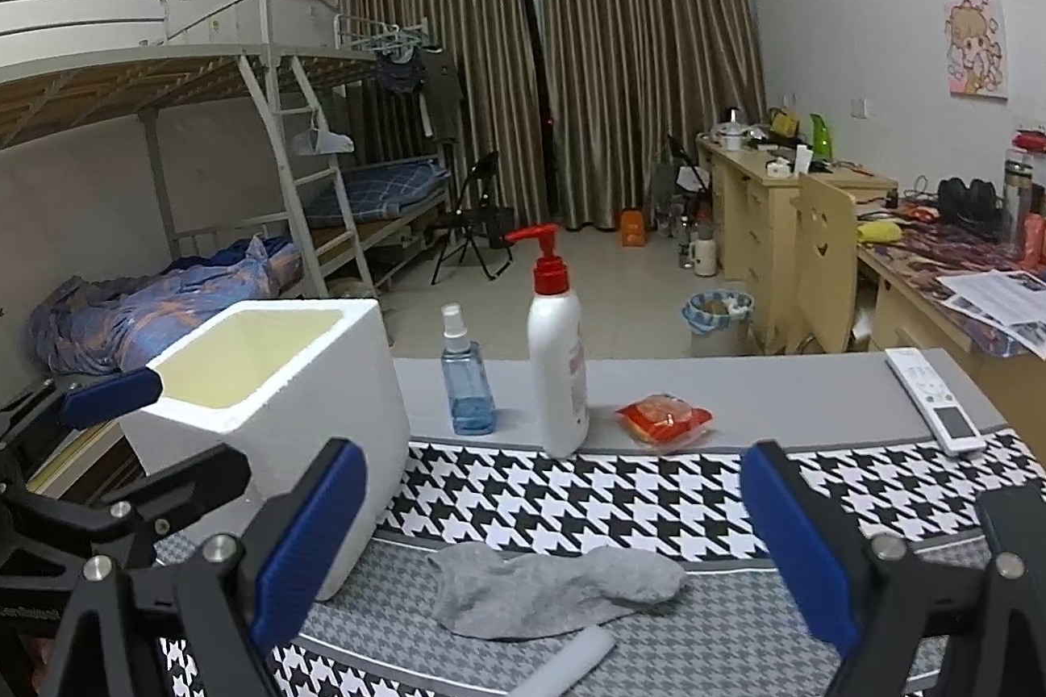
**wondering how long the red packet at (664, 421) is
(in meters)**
Probably 0.087 m.

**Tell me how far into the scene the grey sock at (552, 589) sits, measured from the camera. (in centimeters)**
Roughly 27.9 cm.

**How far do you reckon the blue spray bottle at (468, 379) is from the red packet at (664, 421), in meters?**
I get 0.182 m.

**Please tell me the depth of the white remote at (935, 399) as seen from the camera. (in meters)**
The white remote at (935, 399) sits about 0.381 m away.

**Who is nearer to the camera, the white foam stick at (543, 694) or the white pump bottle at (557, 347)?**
The white foam stick.

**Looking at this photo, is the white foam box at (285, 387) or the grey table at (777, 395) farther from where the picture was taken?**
My answer is the grey table.

